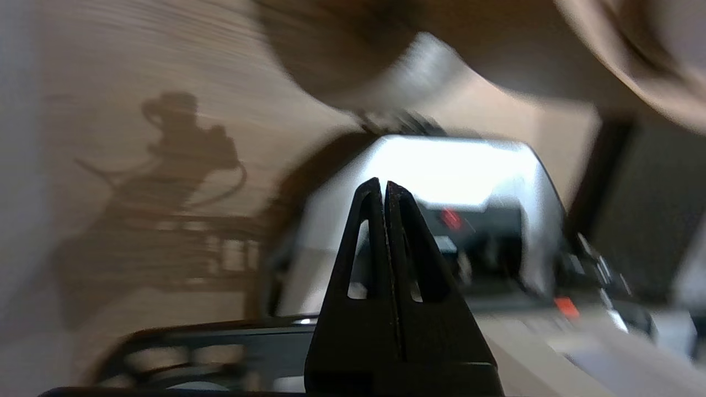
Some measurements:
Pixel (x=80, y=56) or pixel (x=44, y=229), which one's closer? pixel (x=80, y=56)
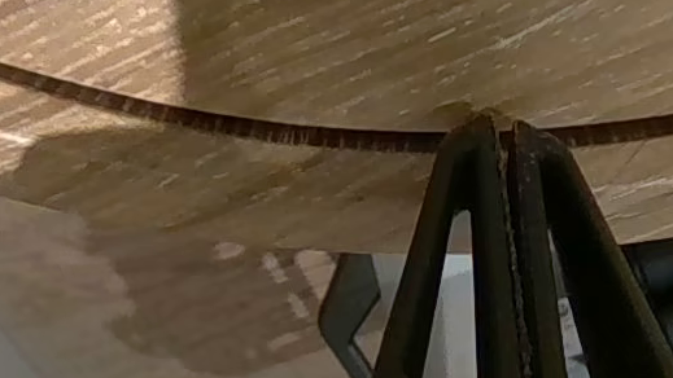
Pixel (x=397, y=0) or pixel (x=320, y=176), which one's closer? pixel (x=397, y=0)
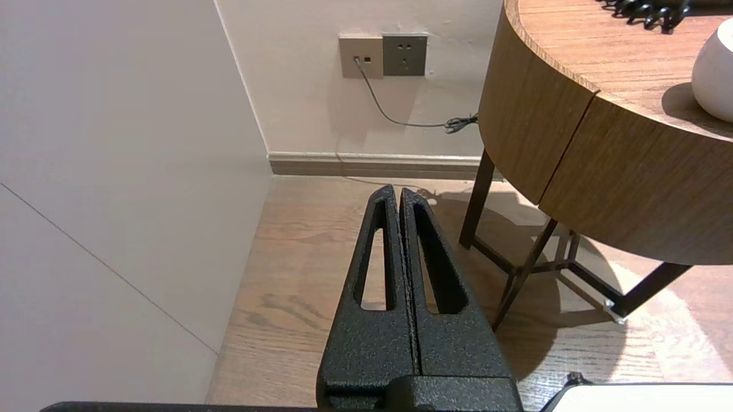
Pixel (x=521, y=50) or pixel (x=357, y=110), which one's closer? pixel (x=521, y=50)
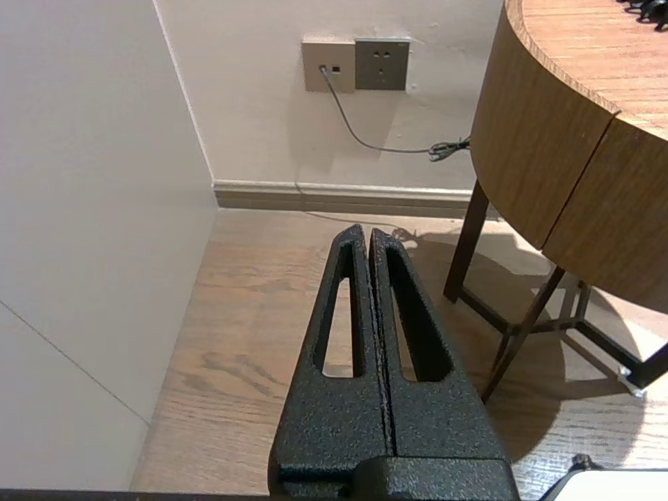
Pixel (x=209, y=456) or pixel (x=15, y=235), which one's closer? pixel (x=15, y=235)
